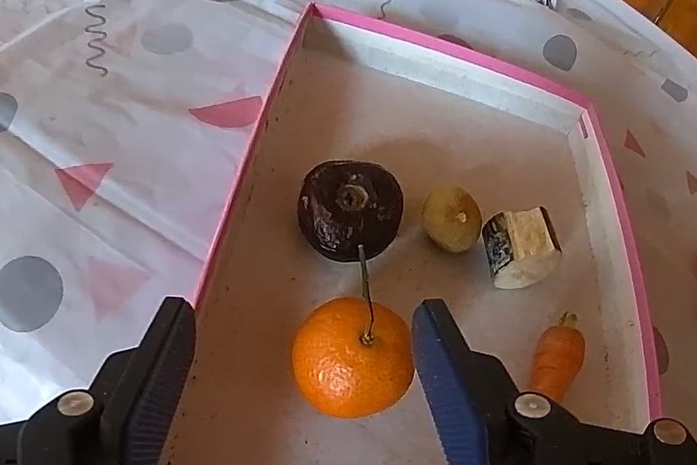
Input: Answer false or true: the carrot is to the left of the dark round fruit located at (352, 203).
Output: false
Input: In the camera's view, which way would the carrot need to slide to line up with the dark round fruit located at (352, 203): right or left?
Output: left
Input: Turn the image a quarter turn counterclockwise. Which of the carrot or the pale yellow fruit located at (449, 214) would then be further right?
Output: the carrot
